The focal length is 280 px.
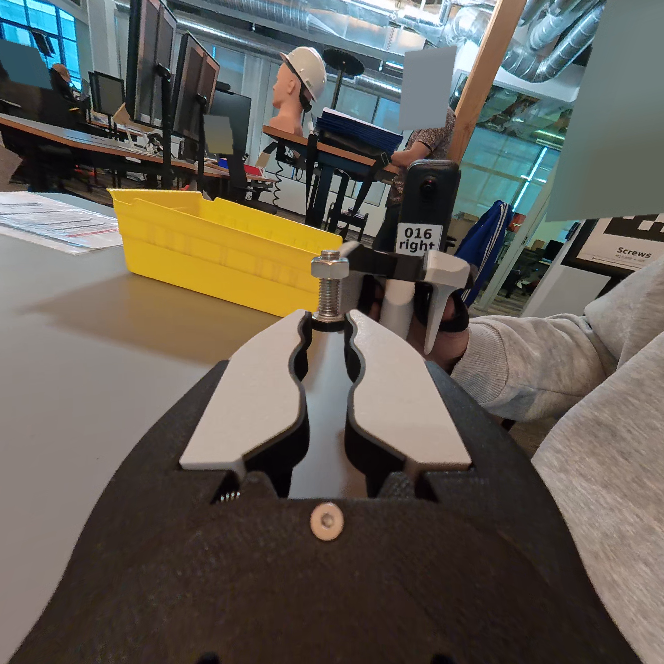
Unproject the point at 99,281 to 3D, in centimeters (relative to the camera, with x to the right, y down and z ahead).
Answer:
(-28.9, -6.3, 34.7)

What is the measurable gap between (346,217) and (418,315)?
2623mm

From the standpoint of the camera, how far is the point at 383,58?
4049 millimetres

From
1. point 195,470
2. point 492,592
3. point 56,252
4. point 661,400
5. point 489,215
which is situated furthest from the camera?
point 489,215

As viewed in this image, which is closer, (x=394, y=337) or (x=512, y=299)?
(x=394, y=337)

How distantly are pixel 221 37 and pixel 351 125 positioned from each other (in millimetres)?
5879

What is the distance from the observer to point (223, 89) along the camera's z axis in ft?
15.784

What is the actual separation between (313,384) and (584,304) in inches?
118.24

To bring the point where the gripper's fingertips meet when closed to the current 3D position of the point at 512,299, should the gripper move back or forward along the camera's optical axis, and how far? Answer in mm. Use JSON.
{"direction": "forward", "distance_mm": 4401}

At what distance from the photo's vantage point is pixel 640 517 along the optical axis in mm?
162

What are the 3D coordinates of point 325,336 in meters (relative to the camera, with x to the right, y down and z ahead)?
(-0.009, 0.006, 0.384)

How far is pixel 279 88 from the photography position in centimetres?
143.0

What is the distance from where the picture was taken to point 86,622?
40 millimetres

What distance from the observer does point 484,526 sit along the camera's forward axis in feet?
0.173

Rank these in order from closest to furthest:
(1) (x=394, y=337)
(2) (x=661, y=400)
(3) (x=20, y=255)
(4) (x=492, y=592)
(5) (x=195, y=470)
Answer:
1. (4) (x=492, y=592)
2. (5) (x=195, y=470)
3. (1) (x=394, y=337)
4. (2) (x=661, y=400)
5. (3) (x=20, y=255)

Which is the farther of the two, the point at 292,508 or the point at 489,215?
the point at 489,215

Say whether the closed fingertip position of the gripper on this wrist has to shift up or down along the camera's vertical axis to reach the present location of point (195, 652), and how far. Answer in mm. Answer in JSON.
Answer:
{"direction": "down", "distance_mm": 52}

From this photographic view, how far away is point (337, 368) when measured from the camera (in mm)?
322

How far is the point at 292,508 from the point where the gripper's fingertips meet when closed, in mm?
102

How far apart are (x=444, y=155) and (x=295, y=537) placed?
100.36 inches

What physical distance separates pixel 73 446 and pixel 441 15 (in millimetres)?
4735

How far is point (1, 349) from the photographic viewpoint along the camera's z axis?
0.218 metres

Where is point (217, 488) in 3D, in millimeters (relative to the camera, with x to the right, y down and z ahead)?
(-24, 33, 59)

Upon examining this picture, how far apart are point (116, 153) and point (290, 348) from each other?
2.551 m

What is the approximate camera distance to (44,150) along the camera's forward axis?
71.35 inches

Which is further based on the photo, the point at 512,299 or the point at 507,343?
the point at 512,299

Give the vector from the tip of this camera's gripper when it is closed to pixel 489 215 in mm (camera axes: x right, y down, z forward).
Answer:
(1052, -771, 1718)
